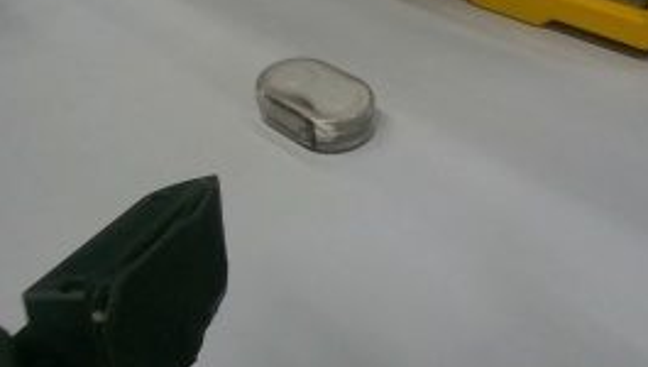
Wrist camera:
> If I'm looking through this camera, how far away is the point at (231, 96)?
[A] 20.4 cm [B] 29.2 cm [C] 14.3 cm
[B]
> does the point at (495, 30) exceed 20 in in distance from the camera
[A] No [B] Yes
[A]
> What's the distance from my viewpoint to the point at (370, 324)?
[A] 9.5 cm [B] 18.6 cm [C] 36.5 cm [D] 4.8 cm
[B]
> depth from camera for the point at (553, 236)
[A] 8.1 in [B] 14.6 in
[A]
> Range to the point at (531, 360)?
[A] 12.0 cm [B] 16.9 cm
[B]
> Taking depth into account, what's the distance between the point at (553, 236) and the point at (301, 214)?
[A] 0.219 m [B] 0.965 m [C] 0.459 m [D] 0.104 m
[D]
